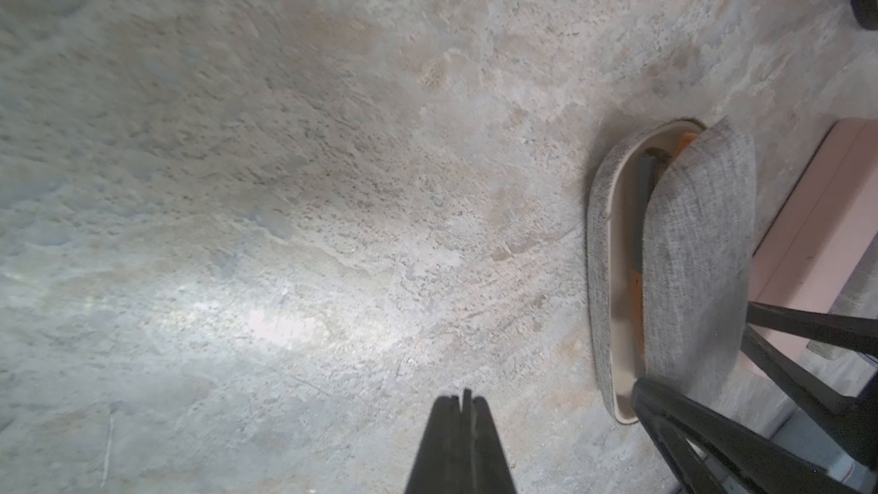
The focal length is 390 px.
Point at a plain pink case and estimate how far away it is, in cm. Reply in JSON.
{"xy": [846, 193], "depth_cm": 22.6}
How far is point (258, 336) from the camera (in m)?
0.12
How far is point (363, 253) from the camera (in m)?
0.12
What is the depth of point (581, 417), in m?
0.22
